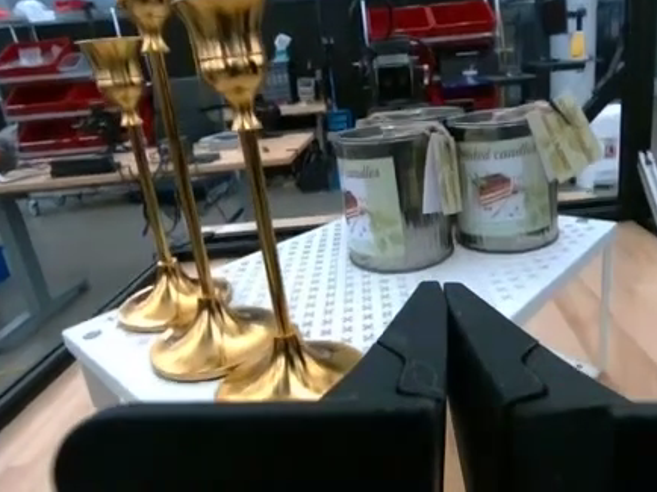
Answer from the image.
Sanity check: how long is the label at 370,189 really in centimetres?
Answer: Approx. 7 centimeters
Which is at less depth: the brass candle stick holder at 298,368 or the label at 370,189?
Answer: The brass candle stick holder
